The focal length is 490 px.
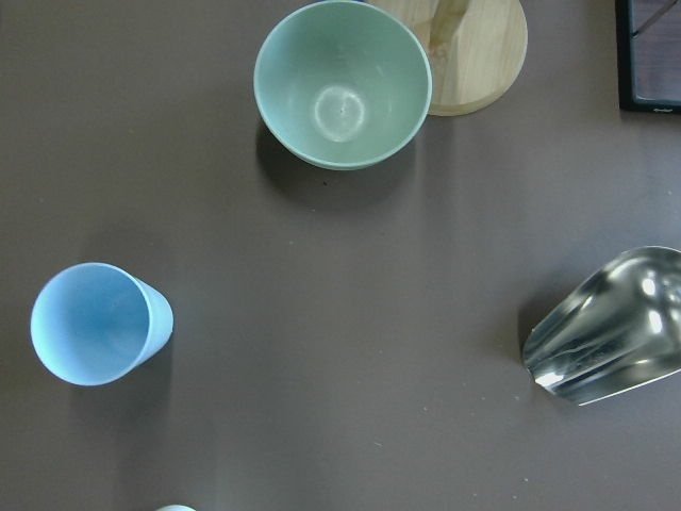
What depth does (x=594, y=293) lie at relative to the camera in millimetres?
384

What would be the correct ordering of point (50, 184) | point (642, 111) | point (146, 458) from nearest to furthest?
point (146, 458) → point (50, 184) → point (642, 111)

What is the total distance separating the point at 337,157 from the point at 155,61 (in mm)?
181

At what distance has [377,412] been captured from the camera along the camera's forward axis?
39.3 cm

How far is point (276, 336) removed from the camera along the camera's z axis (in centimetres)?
39.8

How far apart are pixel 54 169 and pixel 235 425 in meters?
0.258

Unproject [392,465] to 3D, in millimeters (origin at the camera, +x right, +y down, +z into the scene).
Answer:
(40, 167, 388)

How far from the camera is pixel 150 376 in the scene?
1.279 feet

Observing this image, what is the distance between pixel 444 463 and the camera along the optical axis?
390mm

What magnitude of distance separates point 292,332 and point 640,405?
11.50 inches

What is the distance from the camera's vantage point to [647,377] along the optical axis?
38.1 centimetres

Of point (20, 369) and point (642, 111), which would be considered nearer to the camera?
point (20, 369)

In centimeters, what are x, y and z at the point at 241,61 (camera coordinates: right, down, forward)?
(-8.8, -16.8, 43.0)

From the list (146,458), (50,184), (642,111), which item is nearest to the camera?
(146,458)

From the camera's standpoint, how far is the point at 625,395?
0.404 metres

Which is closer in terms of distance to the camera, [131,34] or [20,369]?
[20,369]

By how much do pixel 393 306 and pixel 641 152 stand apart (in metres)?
0.260

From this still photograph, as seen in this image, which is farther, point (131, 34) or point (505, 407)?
point (131, 34)

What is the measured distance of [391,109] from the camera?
40.7 centimetres

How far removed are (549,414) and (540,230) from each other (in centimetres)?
15.2

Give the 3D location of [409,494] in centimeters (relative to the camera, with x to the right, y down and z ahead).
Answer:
(5.3, 18.9, 38.6)

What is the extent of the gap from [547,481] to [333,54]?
15.33 inches

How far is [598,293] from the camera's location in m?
0.384
